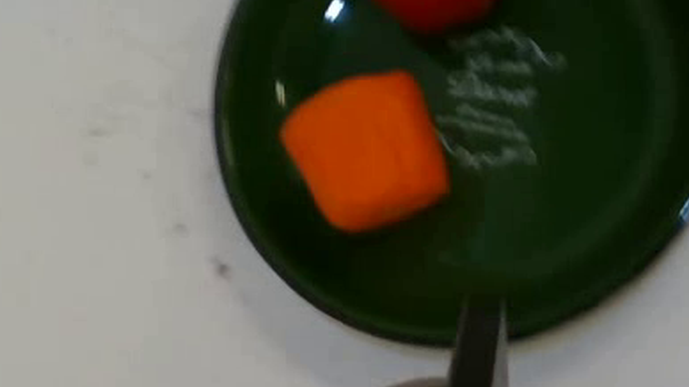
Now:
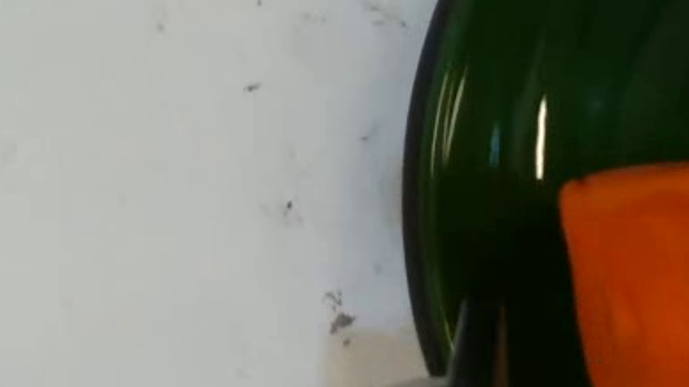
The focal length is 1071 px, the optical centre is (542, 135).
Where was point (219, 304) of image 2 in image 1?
[157, 286]
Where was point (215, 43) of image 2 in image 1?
[121, 161]
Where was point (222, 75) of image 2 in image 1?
[129, 175]
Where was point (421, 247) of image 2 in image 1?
[237, 198]
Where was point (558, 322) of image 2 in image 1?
[320, 217]
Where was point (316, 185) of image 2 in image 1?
[190, 208]
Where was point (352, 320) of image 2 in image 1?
[225, 265]
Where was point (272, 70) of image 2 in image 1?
[153, 162]
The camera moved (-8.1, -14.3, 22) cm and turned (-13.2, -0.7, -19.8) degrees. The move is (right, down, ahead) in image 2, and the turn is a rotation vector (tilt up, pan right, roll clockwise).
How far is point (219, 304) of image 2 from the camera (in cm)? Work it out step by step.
Match in image 1: (157, 286)
Lens distortion: small
Corrected for the turn = (157, 286) rotated by (13.2, 0.7, 19.8) degrees = (182, -95)
Disparity in y = -95 - 304 = -399 px
Pixels from centre = -95 - 135 = -230 px
Depth = (focal length * move down - pixels from centre * move ahead) / disparity = (1071 * (-14.3) - (-230) * 22) / (-399) = (-15315.3 - (-5060)) / (-399) = -10255.3 / (-399) = 25.7 cm
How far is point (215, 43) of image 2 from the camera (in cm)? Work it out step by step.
Match in image 1: (121, 161)
Lens distortion: small
Corrected for the turn = (121, 161) rotated by (13.2, 0.7, 19.8) degrees = (180, -232)
Disparity in y = -232 - 43 = -275 px
Pixels from centre = -232 - 135 = -367 px
Depth = (focal length * move down - pixels from centre * move ahead) / disparity = (1071 * (-14.3) - (-367) * 22) / (-275) = (-15315.3 - (-8074)) / (-275) = -7241.3 / (-275) = 26.3 cm
